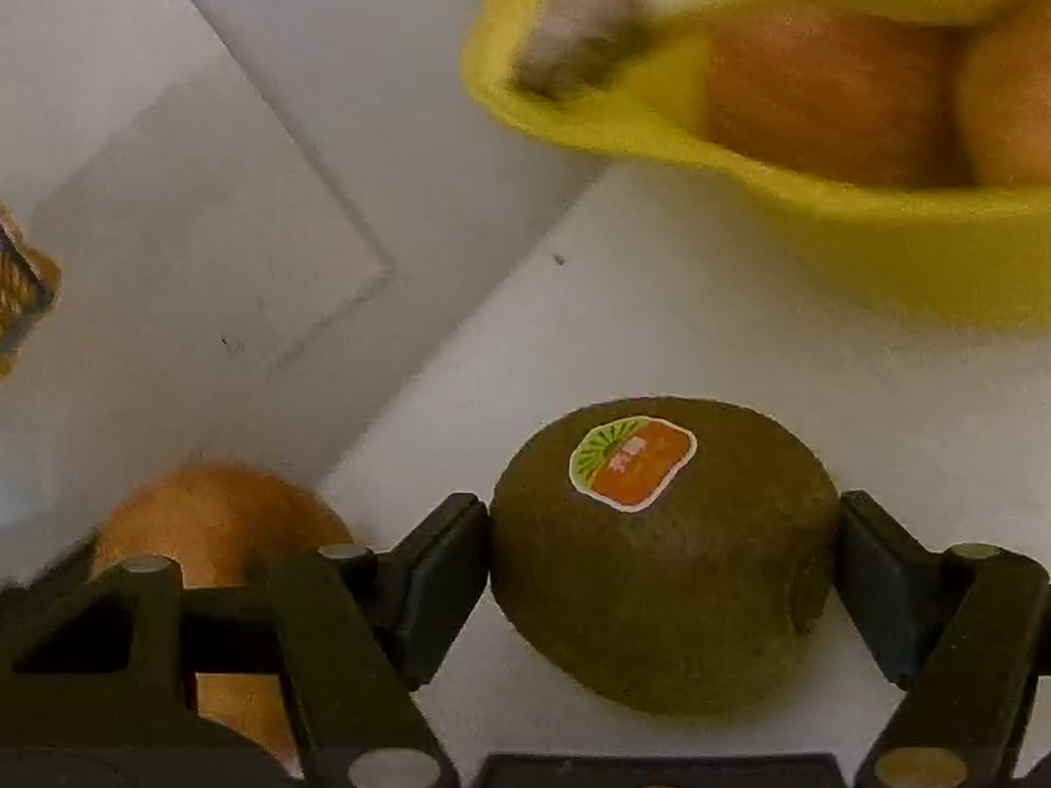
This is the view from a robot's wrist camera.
Prompt: Do you know how wide the stickered kiwi at pixel (662, 552) is?
Response: 5.1 cm.

